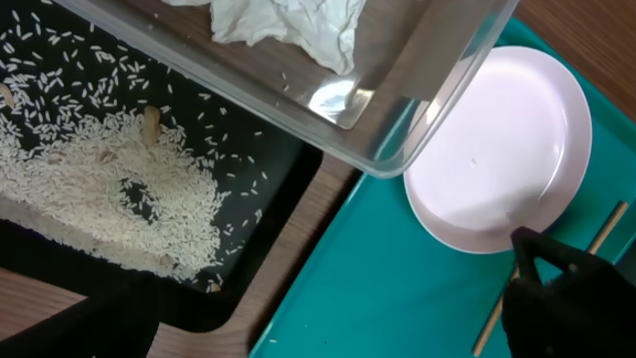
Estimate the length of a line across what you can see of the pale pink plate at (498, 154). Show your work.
Actual size ~ 19.0 cm
Edges: (446, 244), (569, 73)
Size in the image = sqrt((569 - 446)**2 + (244 - 73)**2) = 211 px
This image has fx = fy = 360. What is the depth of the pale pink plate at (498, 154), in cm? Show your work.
Depth = focal length * actual size / size in the image = 360 * 19.0 / 211 = 32.4 cm
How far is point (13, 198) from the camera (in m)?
0.263
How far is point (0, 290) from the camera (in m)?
0.277
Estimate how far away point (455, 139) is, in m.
0.325
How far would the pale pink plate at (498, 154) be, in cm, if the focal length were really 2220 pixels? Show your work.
Depth = focal length * actual size / size in the image = 2220 * 19.0 / 211 = 199.9 cm
